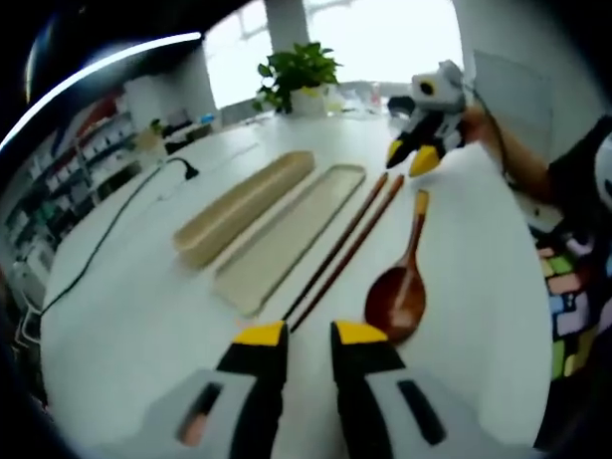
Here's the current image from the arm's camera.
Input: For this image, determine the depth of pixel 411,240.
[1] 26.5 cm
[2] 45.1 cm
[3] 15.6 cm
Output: 3
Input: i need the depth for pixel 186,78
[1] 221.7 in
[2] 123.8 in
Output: 2
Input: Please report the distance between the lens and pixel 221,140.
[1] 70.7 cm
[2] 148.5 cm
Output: 1
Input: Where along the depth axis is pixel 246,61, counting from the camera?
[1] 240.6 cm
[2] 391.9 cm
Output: 1
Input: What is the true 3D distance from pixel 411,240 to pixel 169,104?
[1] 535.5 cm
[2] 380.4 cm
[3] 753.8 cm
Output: 1
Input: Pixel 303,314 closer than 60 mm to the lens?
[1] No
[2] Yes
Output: 1
